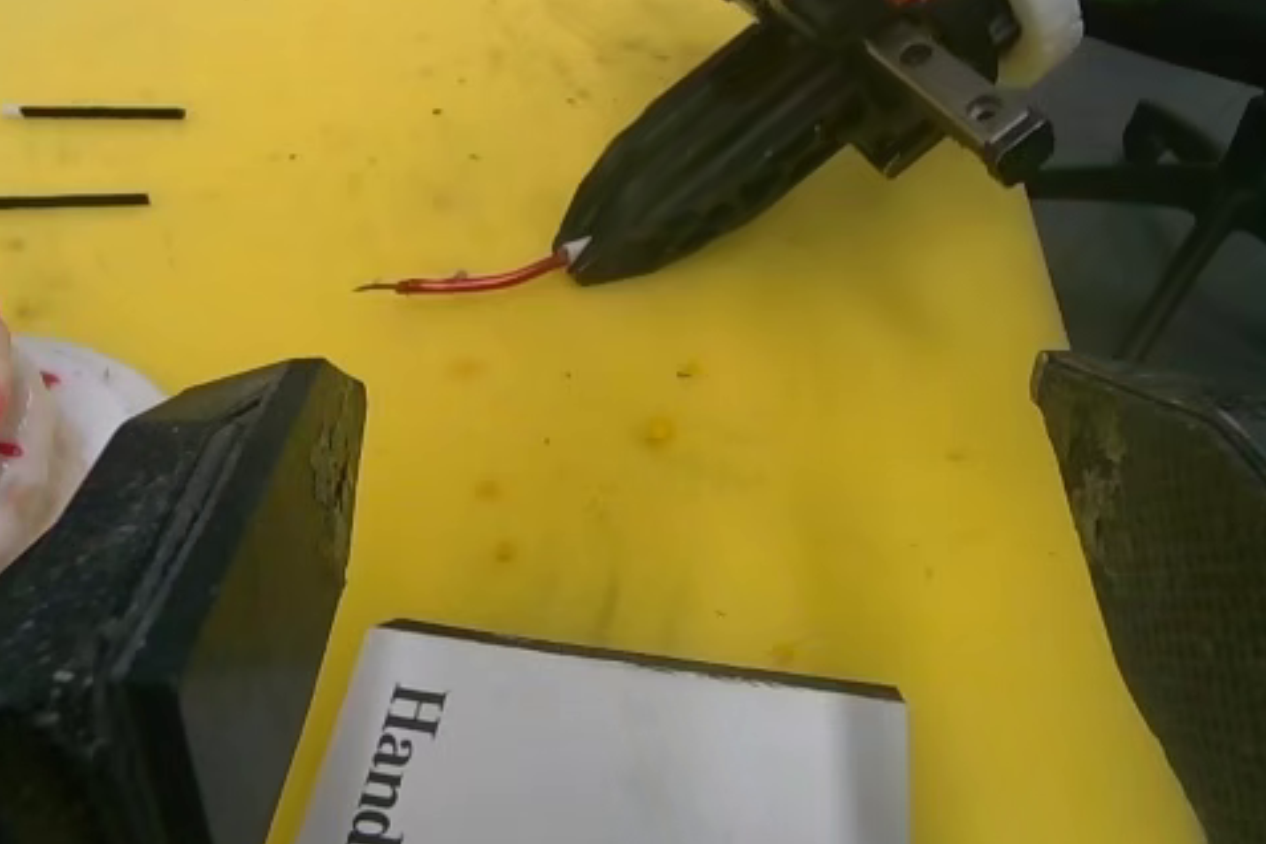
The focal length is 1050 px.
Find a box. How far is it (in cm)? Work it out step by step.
Location: (524, 794)
Endpoints: (317, 785), (906, 785)
Apparent span = 906 - 317 = 589 px
Actual span ≈ 8.6 cm
Distance from the camera = focal length × actual span / apparent span = 1050 × 8.6 / 589 = 15.3 cm
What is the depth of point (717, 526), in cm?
20.0
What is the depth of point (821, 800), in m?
0.152
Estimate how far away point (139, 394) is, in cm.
20.0
